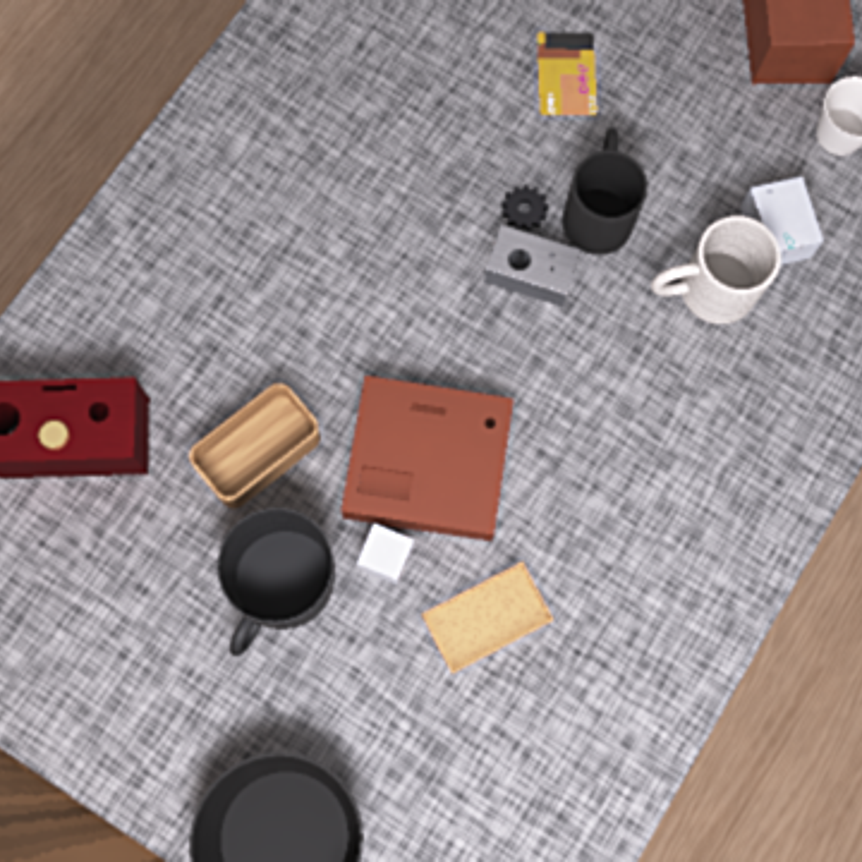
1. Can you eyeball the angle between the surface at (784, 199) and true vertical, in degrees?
90 degrees
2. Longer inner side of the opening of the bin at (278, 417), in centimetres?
9.9 centimeters
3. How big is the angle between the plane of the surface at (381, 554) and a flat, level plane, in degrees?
1 degree
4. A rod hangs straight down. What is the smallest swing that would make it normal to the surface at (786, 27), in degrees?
0 degrees
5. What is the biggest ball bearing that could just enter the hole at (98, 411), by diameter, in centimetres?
1.7 centimeters
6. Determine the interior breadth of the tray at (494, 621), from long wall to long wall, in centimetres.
5.2 centimeters
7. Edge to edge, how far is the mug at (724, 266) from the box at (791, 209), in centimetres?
0.7 centimeters
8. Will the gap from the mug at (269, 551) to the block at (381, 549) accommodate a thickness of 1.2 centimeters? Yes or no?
Yes
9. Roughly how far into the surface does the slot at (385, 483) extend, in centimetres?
0.7 centimeters
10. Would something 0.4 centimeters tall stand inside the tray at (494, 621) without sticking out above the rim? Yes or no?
Yes
